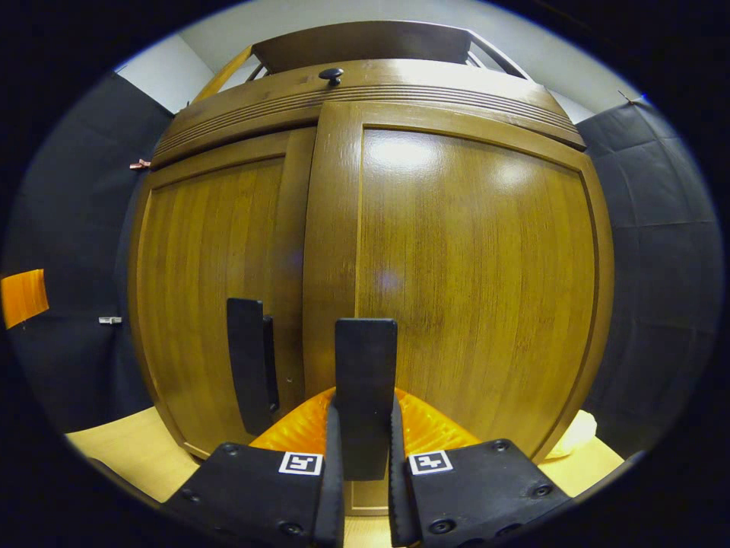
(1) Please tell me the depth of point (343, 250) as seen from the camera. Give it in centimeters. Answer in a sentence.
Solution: Point (343, 250) lies at roughly 14.8 cm from the camera.
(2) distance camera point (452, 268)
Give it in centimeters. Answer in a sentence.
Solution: As far as I can tell, point (452, 268) is 15.3 cm from the camera.
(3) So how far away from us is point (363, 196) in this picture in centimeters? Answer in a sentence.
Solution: From where the picture was taken, point (363, 196) is about 15.3 cm away.
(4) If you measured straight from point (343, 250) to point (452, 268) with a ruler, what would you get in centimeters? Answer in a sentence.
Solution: A straight line from point (343, 250) to point (452, 268) would be 7.2 cm long.
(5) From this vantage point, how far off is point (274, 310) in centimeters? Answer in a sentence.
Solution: Measured from the camera, point (274, 310) is 18.4 cm away.
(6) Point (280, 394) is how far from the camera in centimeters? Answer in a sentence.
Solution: The distance between the camera and point (280, 394) comes out to 18.1 cm.
